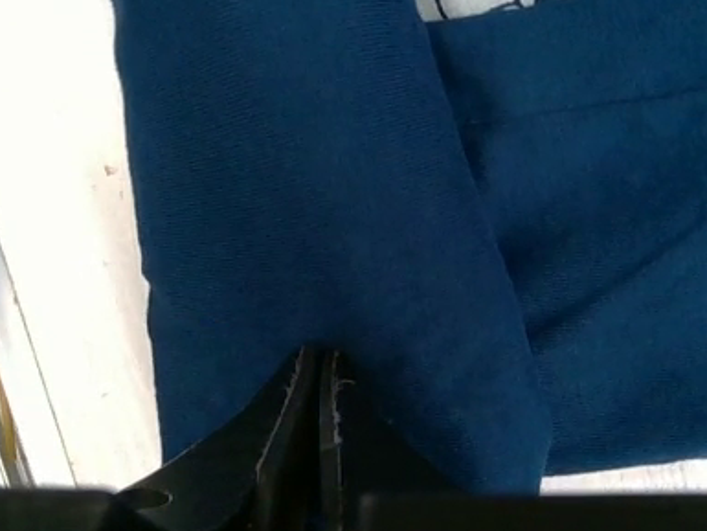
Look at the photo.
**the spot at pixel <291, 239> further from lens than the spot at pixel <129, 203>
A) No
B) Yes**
A

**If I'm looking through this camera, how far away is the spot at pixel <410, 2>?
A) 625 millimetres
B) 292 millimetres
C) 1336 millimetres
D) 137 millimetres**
D

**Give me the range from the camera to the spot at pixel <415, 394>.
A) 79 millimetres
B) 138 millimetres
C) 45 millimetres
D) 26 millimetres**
B

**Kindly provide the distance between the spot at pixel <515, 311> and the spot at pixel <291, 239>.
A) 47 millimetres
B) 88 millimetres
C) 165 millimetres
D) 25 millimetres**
A

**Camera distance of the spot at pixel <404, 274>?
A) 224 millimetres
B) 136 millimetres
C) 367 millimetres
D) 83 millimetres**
B

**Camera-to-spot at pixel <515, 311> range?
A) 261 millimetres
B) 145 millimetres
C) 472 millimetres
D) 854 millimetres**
B

